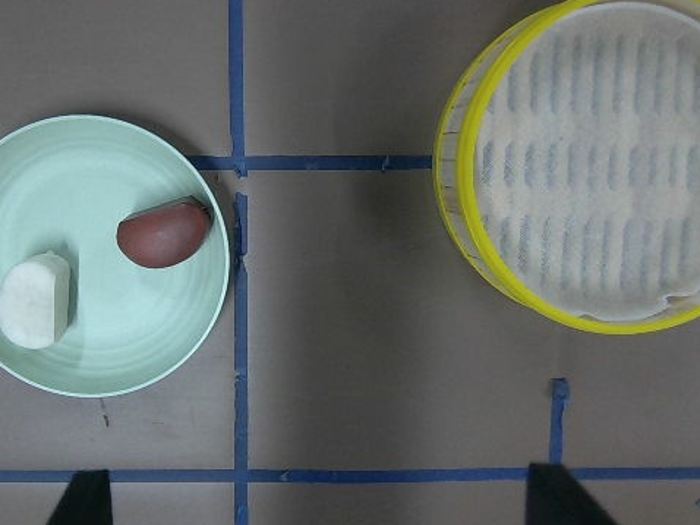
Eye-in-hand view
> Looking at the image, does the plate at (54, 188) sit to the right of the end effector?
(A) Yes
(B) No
B
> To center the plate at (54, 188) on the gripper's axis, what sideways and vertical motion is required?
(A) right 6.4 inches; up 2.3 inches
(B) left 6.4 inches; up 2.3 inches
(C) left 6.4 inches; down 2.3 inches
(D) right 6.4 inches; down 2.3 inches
B
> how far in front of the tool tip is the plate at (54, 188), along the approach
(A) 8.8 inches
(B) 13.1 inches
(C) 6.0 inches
B
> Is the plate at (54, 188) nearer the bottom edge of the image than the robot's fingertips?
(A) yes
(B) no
B
